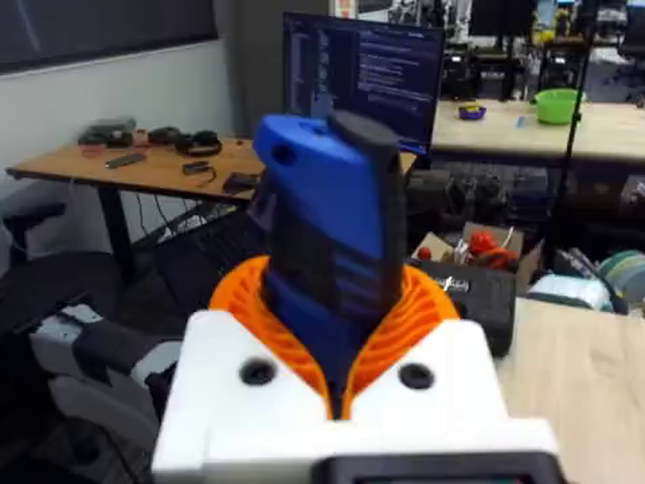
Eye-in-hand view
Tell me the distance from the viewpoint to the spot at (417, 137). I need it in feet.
4.7 ft.
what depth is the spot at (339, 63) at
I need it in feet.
5.1 ft.
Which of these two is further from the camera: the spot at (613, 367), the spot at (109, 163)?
The spot at (109, 163).
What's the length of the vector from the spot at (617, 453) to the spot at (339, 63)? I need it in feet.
4.3 ft.
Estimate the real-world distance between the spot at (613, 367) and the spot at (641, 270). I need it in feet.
1.2 ft.
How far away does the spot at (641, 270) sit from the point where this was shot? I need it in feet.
3.2 ft.
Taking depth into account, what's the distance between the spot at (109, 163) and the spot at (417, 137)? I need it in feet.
4.1 ft.
